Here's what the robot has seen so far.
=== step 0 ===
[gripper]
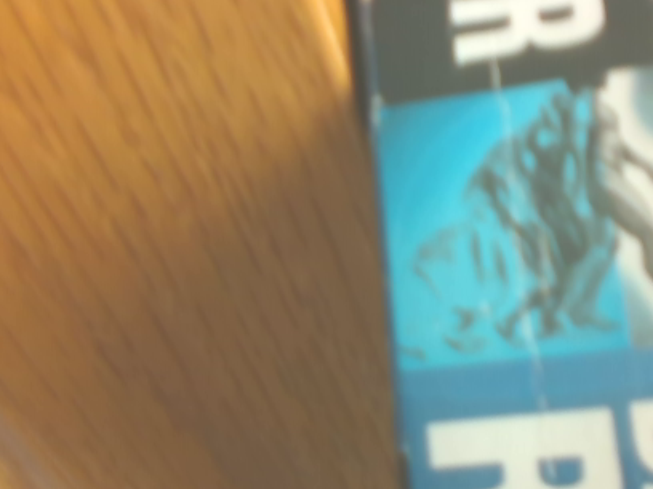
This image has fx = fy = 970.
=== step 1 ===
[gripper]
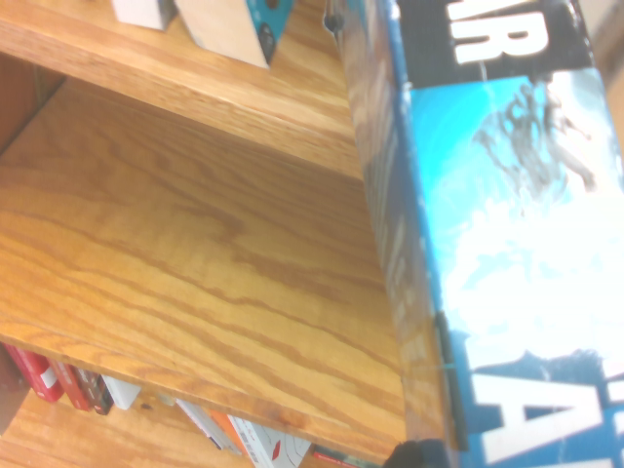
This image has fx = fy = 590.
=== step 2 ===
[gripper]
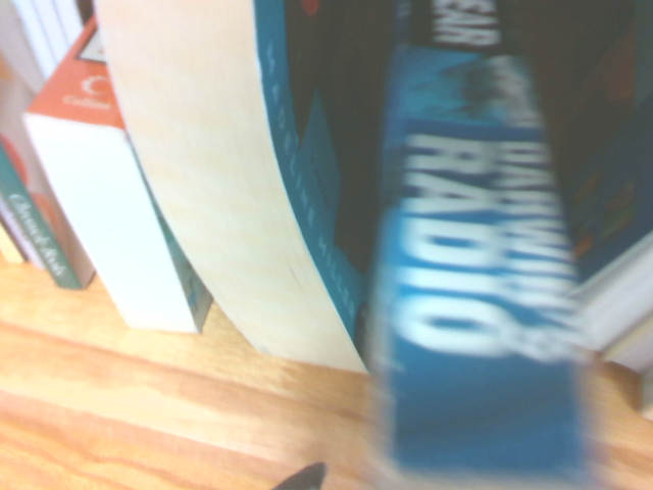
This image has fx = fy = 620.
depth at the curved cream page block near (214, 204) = 13.9 centimetres.
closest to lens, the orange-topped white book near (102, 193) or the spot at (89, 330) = The orange-topped white book near (102, 193).
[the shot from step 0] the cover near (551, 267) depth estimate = 8.2 centimetres.
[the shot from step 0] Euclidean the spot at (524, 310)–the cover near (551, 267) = 0.4 centimetres.
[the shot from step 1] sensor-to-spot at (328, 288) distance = 63.1 centimetres.
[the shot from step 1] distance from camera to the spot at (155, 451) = 84.0 centimetres.
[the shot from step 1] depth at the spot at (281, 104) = 27.8 centimetres.
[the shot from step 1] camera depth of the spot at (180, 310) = 57.1 centimetres.
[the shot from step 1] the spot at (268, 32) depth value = 29.5 centimetres.
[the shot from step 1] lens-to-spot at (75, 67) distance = 27.4 centimetres.
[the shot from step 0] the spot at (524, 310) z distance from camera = 8.2 centimetres.
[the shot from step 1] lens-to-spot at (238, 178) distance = 68.9 centimetres.
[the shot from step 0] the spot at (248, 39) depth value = 9.1 centimetres.
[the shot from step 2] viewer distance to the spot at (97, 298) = 18.9 centimetres.
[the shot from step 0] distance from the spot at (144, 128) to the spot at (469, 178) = 3.4 centimetres.
